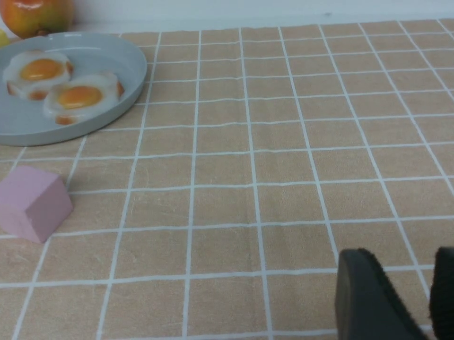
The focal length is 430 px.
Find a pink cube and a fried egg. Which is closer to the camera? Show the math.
Pink cube: pixel (29, 203), depth ≈ 27.2 cm
Fried egg: pixel (39, 70), depth ≈ 44.4 cm
Compare the depths: 27.2 < 44.4
Closer: pink cube
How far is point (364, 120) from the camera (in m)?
0.385
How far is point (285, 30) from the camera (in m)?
0.525
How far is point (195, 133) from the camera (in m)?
0.378
